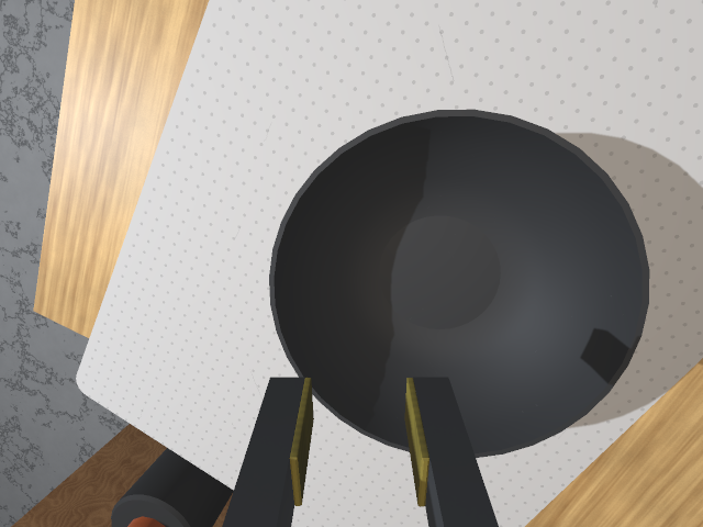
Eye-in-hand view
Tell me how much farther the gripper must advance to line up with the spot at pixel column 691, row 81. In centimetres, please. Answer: ~13.3 centimetres.
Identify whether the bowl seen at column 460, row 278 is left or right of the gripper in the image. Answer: Right.
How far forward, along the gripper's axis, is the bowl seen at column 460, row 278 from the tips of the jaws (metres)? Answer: ~0.132 metres.
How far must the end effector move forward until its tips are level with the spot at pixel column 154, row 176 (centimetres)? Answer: ~18.5 centimetres.
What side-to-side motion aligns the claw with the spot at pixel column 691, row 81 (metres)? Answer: 0.180 metres right.
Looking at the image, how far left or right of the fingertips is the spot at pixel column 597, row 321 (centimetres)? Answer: 13.1 centimetres right.
